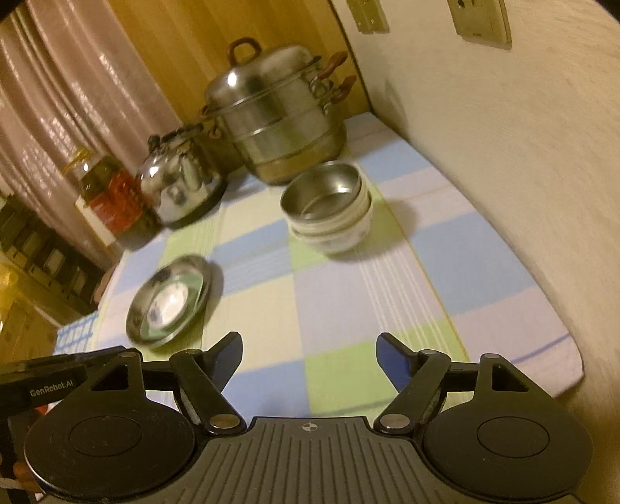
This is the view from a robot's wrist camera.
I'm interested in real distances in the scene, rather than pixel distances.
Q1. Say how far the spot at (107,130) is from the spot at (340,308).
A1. 186cm

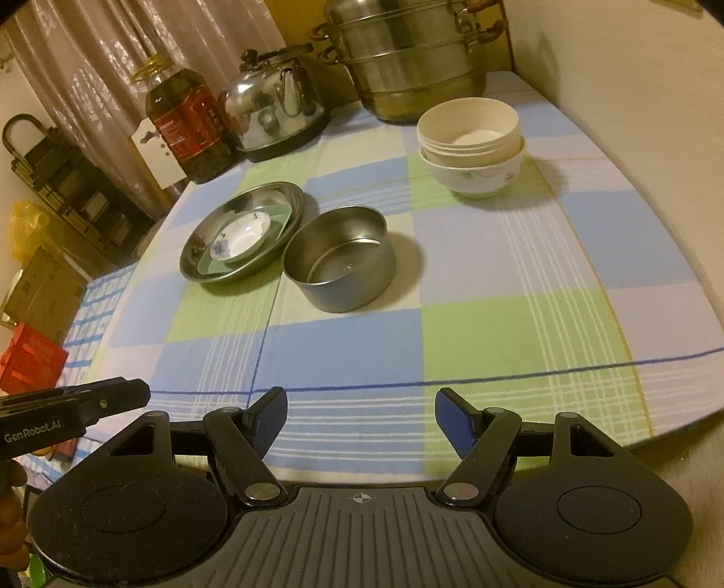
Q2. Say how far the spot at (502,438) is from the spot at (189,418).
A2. 35cm

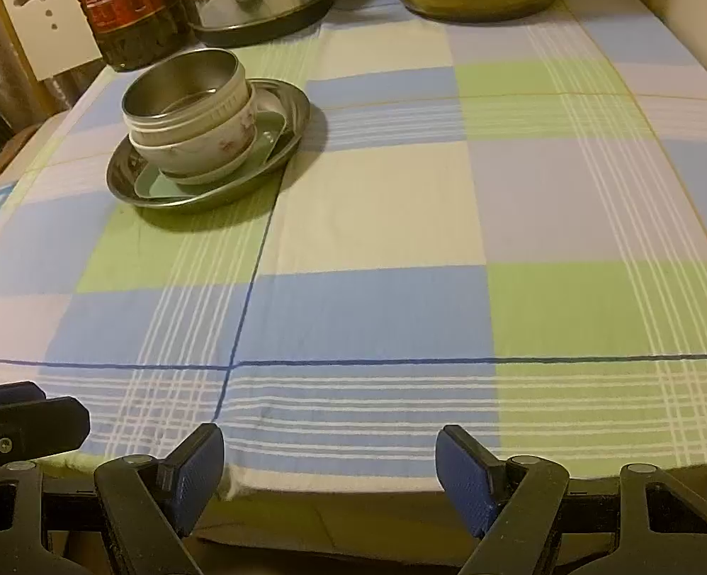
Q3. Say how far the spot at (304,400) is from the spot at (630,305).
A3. 22cm

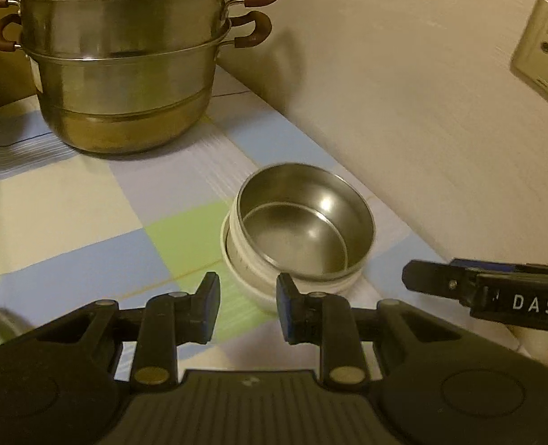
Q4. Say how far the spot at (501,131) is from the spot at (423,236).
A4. 18cm

